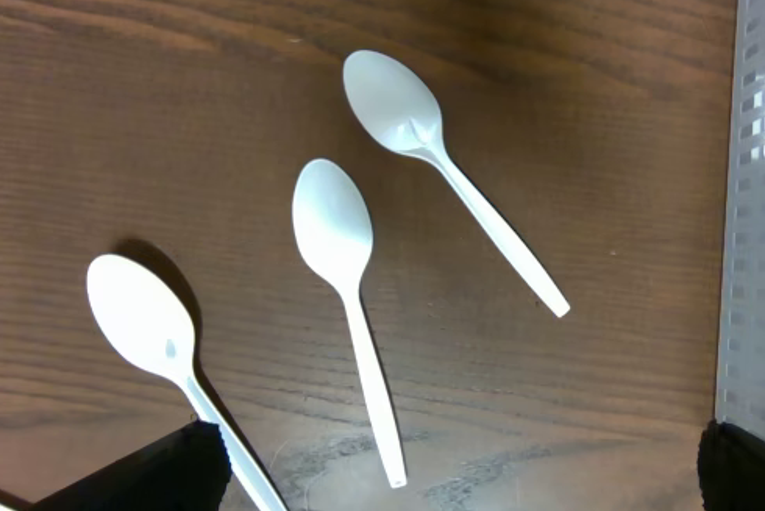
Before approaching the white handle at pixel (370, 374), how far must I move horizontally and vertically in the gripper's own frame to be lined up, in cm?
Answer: left: 4.3 cm; down: 8.7 cm
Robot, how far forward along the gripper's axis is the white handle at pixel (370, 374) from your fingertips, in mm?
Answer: 136 mm
